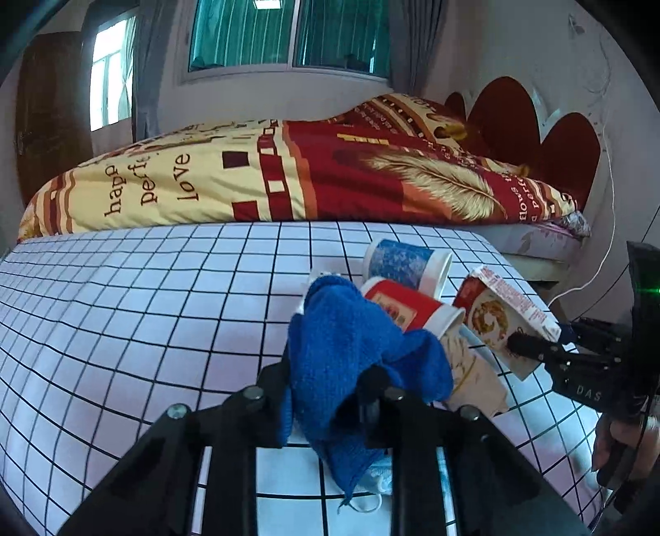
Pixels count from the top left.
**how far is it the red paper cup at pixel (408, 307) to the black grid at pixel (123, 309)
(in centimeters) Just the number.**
29.4

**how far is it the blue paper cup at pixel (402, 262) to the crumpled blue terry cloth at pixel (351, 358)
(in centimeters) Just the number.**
16.6

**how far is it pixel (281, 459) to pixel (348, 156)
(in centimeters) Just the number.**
47.6

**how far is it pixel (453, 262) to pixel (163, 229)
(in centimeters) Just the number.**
47.3

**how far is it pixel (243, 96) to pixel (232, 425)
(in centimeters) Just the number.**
196.5

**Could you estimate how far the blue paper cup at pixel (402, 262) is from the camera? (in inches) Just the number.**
9.3

